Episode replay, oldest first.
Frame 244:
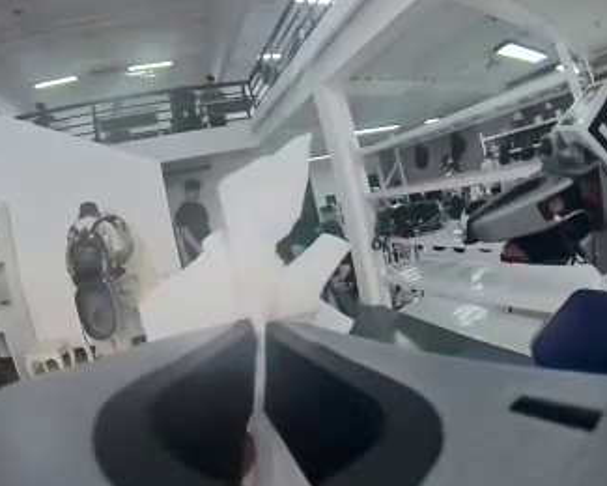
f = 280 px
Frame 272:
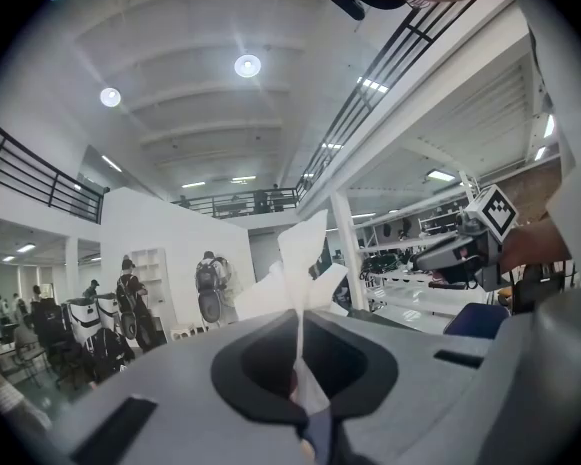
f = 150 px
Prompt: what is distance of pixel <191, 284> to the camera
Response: 2.73 m.

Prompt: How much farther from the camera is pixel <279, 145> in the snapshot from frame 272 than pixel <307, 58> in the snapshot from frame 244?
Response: 3.59 m.

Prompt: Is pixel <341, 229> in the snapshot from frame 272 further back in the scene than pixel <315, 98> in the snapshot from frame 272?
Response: No.

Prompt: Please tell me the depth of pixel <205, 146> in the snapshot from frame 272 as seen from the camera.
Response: 5.10 m.

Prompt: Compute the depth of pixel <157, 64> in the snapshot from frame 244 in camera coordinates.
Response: 5.94 m.

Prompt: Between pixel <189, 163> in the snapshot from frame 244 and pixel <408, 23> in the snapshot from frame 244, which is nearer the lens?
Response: Pixel <408, 23> in the snapshot from frame 244.

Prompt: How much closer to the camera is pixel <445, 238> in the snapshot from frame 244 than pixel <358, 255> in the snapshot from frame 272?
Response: 0.55 m.

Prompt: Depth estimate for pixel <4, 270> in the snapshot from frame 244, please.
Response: 2.03 m.

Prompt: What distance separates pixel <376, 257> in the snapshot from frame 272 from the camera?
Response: 2.38 m.

